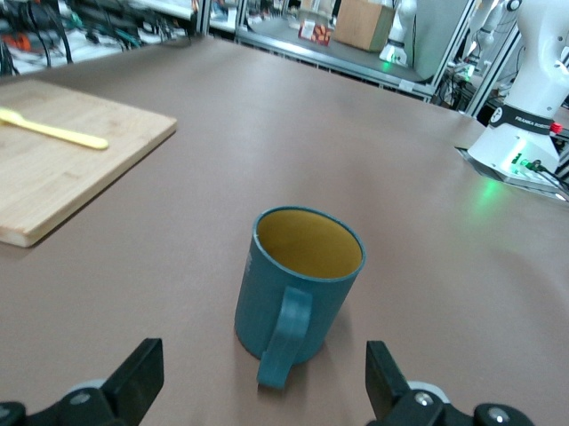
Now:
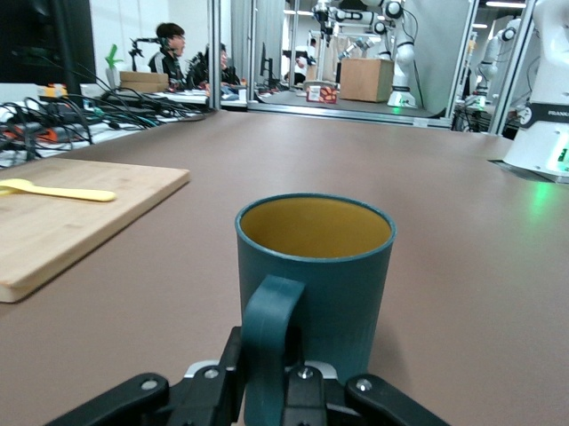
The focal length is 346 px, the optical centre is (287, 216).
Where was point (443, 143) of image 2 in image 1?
[420, 119]
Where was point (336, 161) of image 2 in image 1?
[317, 126]
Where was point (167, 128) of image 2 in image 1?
[151, 53]
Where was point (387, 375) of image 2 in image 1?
[326, 343]
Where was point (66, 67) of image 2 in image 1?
out of view
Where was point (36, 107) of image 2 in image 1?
[6, 6]
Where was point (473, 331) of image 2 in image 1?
[396, 315]
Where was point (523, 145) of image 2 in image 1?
[487, 141]
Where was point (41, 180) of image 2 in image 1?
[28, 111]
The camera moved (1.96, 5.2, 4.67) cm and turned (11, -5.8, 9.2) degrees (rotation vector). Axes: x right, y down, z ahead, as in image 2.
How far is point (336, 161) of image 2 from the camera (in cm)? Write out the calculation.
Same point in image 1: (317, 126)
Lens distortion: small
Corrected for the turn = (317, 126) rotated by (-11, 5.8, -9.2) degrees = (342, 187)
Shift in y = 187 - 161 = 26 px
Pixels from centre = 187 - 216 = -29 px
Depth = (focal length * move down - pixels from centre * move ahead) / shift = (346 * 5.2 - (-29) * 4.67) / 26 = (1799.2 - (-135.43)) / 26 = 1934.63 / 26 = 74.4 cm
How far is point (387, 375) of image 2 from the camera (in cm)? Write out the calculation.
Same point in image 1: (326, 343)
Lens distortion: small
Corrected for the turn = (326, 343) rotated by (-11, 5.8, -9.2) degrees = (396, 416)
Shift in y = 416 - 375 = 41 px
Pixels from centre = 416 - 216 = 200 px
Depth = (focal length * move down - pixels from centre * move ahead) / shift = (346 * 5.2 - 200 * 4.67) / 41 = (1799.2 - 934) / 41 = 865.2 / 41 = 21.1 cm
